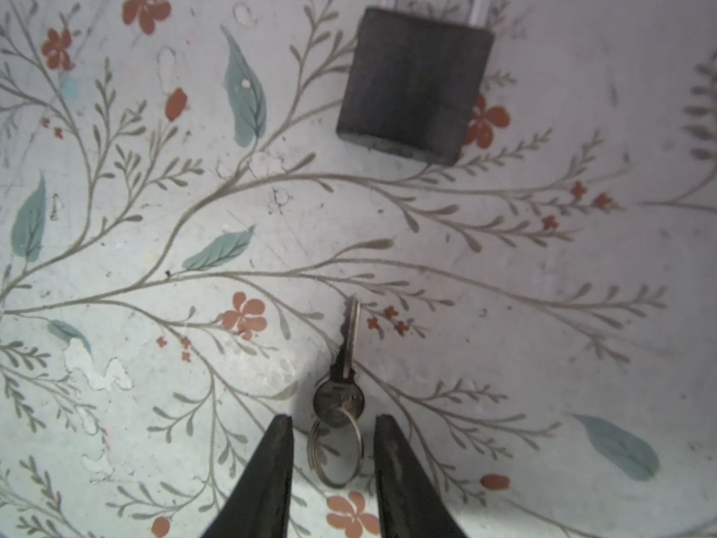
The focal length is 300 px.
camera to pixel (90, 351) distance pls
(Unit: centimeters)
About 10.6 cm.
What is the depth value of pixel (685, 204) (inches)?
About 3.2 in.
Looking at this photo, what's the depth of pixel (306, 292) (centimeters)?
About 9.5 cm.
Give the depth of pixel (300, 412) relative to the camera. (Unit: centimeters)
About 10.1 cm.
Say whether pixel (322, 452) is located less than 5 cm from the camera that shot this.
No.
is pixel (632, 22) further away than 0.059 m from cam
Yes.
